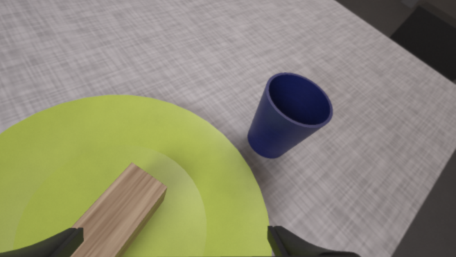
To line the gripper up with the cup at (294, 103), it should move 11.6 cm to the right and 5.8 cm up.
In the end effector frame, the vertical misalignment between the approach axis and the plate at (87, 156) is 0.7 cm up.
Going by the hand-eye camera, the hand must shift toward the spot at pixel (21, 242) down.
